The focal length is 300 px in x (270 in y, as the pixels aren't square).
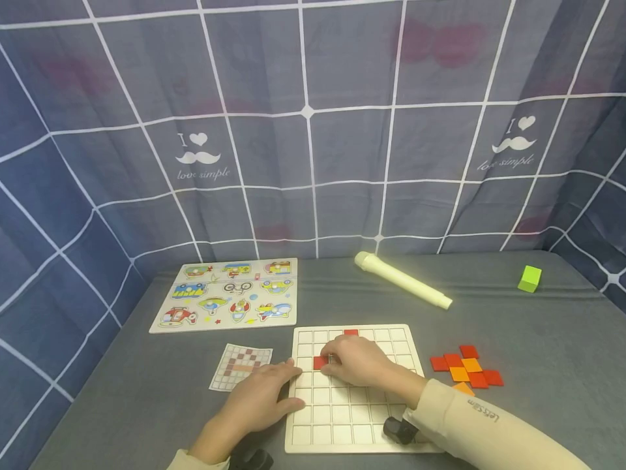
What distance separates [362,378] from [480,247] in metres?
0.507

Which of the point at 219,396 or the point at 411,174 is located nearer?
the point at 219,396

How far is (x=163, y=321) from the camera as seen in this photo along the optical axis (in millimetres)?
627

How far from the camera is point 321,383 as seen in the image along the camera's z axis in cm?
49.7

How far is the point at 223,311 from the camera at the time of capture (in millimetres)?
640

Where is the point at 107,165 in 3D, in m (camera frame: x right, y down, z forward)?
(-0.404, -0.150, 0.592)

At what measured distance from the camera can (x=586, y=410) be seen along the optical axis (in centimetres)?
43.8

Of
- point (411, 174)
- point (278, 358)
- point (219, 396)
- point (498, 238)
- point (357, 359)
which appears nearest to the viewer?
point (357, 359)

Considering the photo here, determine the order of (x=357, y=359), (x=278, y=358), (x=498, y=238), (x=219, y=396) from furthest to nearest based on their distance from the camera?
(x=498, y=238) > (x=278, y=358) > (x=219, y=396) > (x=357, y=359)

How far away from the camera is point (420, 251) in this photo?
0.758 metres

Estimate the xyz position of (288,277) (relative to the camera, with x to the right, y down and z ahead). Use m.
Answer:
(-0.059, 0.112, 0.721)

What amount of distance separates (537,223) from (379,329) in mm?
481

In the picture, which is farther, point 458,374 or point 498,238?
point 498,238

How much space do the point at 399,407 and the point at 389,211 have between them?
1.391 ft

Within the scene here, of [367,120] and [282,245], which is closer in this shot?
[367,120]

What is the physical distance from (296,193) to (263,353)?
0.364m

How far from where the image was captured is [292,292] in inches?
26.69

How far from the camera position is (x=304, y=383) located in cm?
50.0

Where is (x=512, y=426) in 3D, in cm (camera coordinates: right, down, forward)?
(21.7, 23.0, 32.6)

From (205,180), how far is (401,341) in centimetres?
53.3

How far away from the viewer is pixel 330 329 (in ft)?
1.934

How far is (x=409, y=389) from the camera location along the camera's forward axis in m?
0.391

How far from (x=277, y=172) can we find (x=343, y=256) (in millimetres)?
304
